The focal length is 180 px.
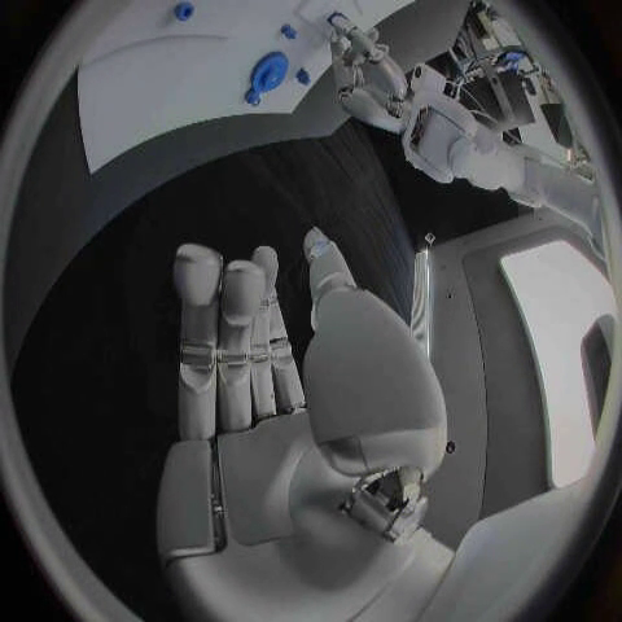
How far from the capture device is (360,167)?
5.071 feet

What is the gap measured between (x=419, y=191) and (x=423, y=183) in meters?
0.12

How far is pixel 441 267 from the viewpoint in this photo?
201.5 centimetres

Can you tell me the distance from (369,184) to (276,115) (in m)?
1.70

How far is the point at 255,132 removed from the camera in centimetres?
30.5

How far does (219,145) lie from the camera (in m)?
0.26

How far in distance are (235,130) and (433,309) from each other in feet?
7.28

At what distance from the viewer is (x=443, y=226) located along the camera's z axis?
84.78 inches

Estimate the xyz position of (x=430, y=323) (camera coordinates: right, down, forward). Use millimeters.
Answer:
(1385, 123, 1647)

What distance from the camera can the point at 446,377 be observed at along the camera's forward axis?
118.5cm

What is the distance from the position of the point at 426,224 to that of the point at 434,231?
0.519 feet

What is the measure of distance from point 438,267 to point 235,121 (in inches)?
107.56

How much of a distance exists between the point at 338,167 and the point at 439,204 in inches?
78.49

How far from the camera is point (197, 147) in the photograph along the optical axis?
0.21 meters

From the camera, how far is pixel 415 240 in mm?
2568

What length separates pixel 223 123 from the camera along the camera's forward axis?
0.699 ft

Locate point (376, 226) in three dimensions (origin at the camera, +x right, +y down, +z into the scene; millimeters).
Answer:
(698, -661, 1576)

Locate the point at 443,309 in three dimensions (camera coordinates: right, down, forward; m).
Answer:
(1.556, -0.004, 1.614)
